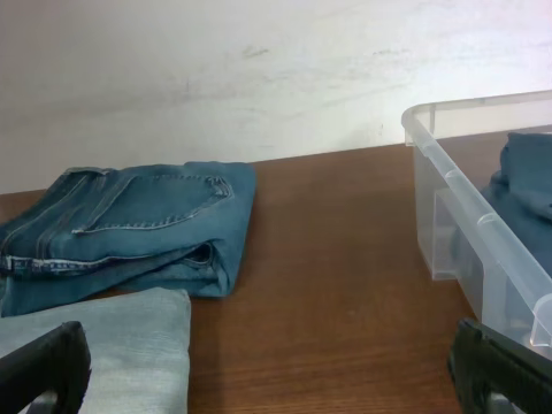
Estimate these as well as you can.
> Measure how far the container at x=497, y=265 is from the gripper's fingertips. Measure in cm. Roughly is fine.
13 cm
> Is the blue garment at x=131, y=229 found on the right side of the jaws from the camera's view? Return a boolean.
false
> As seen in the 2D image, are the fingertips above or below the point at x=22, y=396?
above
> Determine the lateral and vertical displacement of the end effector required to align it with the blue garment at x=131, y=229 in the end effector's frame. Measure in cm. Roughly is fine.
left 14 cm, then down 11 cm
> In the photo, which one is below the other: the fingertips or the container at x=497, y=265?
the fingertips
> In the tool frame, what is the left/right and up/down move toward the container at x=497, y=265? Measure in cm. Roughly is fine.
right 11 cm, then down 3 cm
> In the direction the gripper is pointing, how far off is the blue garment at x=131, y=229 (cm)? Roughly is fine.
25 cm
